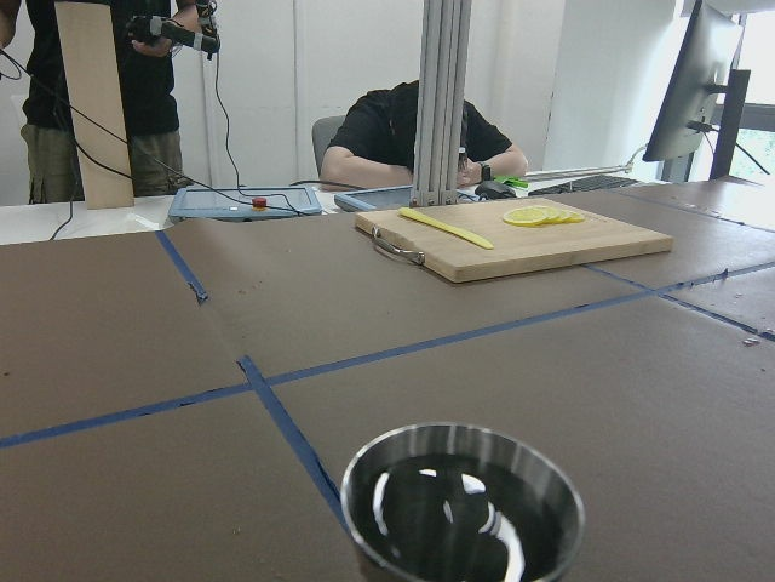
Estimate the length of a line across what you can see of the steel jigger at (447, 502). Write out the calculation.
Actual size ≈ 11.4 cm
Edge pixels: (340, 502), (581, 502)
Size in the image = 581 − 340 = 241 px
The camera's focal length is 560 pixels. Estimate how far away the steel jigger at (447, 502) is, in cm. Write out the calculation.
Distance from the camera = focal length × actual size / size in the image = 560 × 11.4 / 241 = 26.5 cm
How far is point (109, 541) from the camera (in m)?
0.245
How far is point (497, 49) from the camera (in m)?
2.736
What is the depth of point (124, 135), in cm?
117.2
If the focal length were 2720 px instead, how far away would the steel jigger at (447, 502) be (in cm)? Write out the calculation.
Distance from the camera = focal length × actual size / size in the image = 2720 × 11.4 / 241 = 128.7 cm
